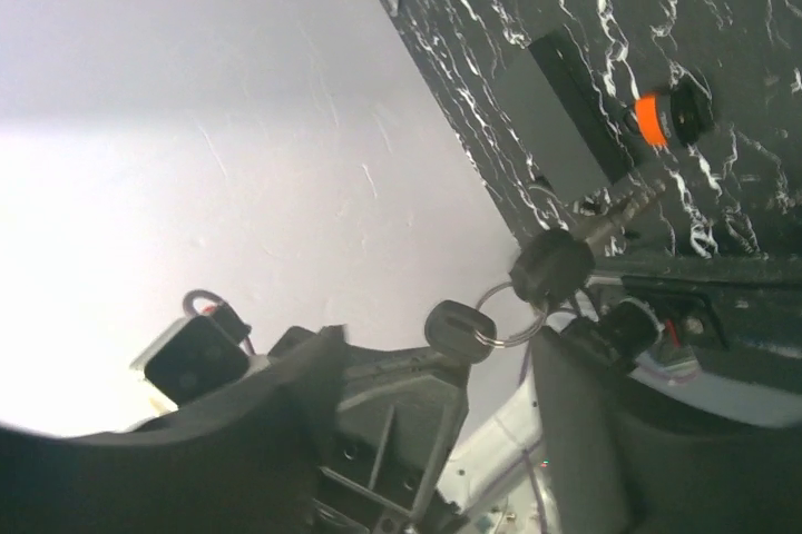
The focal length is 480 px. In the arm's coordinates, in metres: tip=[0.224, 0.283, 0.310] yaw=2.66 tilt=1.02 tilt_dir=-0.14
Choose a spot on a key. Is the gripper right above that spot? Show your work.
Key: at (456, 322)
Where the gripper would land: (449, 326)
Error right in the picture ≈ 0.001 m
Error up in the picture ≈ 0.003 m
Picture right, in the arm's axes = (cos(yaw), sin(yaw)) = (cos(2.66), sin(2.66)) = (-0.886, 0.463)
Picture up, in the arm's axes = (-sin(yaw), cos(yaw)) = (-0.463, -0.886)
Move = error right * picture right + error up * picture up = 0.001 * (-0.886, 0.463) + 0.003 * (-0.463, -0.886) = (-0.002, -0.002) m
Goal = tip + move = (0.224, 0.283) + (-0.002, -0.002) = (0.222, 0.281) m
Distance to move = sqrt((-0.002)^2 + (-0.002)^2) = 0.003 m
Lined up (within 0.02 m)? 0.003 < 0.02, so yes
